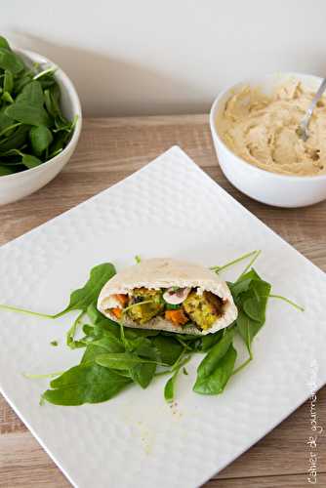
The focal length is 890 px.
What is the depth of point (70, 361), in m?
0.798
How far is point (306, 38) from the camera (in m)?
0.984
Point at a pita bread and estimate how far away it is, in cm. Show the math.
Pixel: (168, 279)
Opposite edges: (104, 285), (232, 299)
Size in the image = sqrt((232 - 104)^2 + (299 - 285)^2) = 129 px
True size ≈ 11.7 cm
Distance = focal length * true size / size in the image = 890 * 11.7 / 129 = 80.7 cm
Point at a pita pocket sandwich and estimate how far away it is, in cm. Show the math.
Pixel: (168, 298)
Opposite edges: (101, 292), (234, 305)
Size in the image = sqrt((234 - 101)^2 + (305 - 292)^2) = 134 px
True size ≈ 12.3 cm
Distance = focal length * true size / size in the image = 890 * 12.3 / 134 = 81.7 cm
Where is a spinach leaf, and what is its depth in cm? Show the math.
Pixel: (85, 386)
Opposite edges: (43, 393), (129, 379)
Size in the image = sqrt((129 - 43)^2 + (393 - 379)^2) = 87 px
True size ≈ 7.5 cm
Distance = focal length * true size / size in the image = 890 * 7.5 / 87 = 76.7 cm
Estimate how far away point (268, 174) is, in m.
0.878
